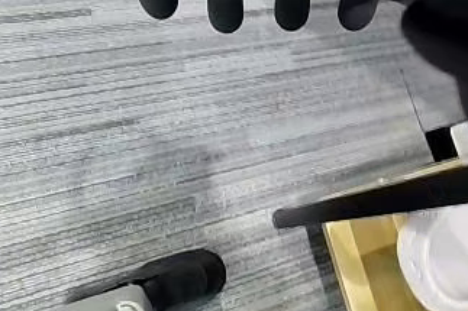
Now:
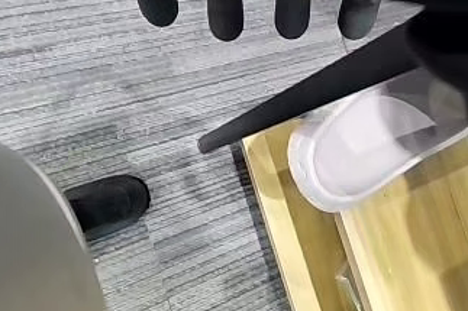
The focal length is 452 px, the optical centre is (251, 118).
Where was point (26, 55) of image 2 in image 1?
[116, 128]
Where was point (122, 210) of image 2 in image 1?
[199, 288]
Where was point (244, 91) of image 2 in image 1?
[317, 165]
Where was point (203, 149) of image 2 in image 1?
[278, 224]
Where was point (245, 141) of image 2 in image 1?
[328, 225]
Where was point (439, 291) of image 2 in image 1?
out of view
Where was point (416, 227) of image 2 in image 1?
out of view
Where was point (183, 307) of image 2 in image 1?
out of view
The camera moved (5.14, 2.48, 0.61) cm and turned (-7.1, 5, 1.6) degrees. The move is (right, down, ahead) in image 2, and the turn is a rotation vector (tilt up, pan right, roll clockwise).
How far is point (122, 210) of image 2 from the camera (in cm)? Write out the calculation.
Match in image 1: (199, 288)
Lens distortion: small
With the camera's turn undone = (199, 288) rotated by (7.1, -5, -1.6) degrees = (165, 230)
Parallax in x = 165 - 122 = 43 px
Pixels from centre = 165 - 251 = -86 px
Depth = (focal length * move right - pixels from centre * move ahead) / parallax = (452 * 5.14 - (-86) * 0.61) / 43 = (2323.28 - (-52.46)) / 43 = 2375.74 / 43 = 55.2 cm
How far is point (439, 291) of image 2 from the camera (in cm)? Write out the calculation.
Match in image 1: out of view, so can't triangulate
Depth by eye ~ 35.5 cm
